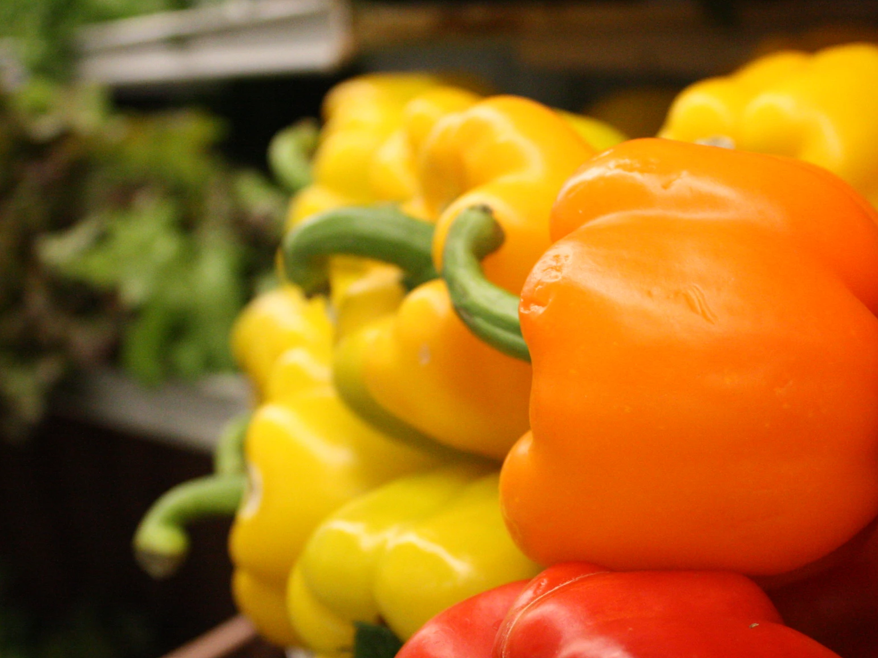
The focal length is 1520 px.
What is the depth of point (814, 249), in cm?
30.7
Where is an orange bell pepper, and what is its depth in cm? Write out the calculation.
Pixel: (697, 360)
Endpoints: (677, 565), (721, 151)
Apparent size = √((721 − 677)² + (565 − 151)²) = 416 px
Actual size ≈ 8.1 cm
Distance = focal length × actual size ÷ apparent size = 1520 × 8.1 ÷ 416 = 29.6 cm
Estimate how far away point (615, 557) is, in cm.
29.8
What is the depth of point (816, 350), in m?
0.290
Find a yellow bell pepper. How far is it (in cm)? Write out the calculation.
Pixel: (279, 460)
Endpoints: (235, 602), (322, 300)
Apparent size = √((322 − 235)² + (602 − 300)²) = 314 px
Actual size ≈ 8.6 cm
Distance = focal length × actual size ÷ apparent size = 1520 × 8.6 ÷ 314 = 41.6 cm
